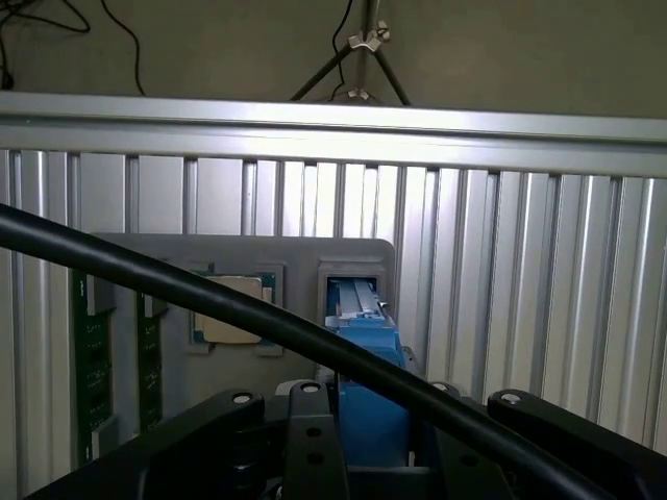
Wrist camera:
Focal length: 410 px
The camera's distance to pixel <361, 204> comes out to 0.27 metres.
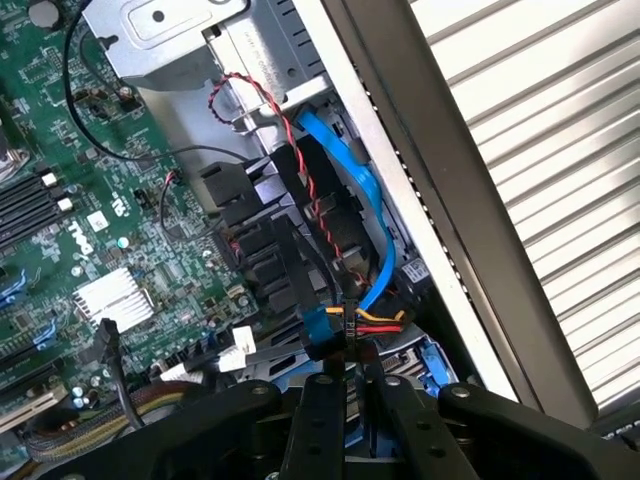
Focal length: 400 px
The camera's distance to pixel <339, 450> comes out to 0.07 metres.
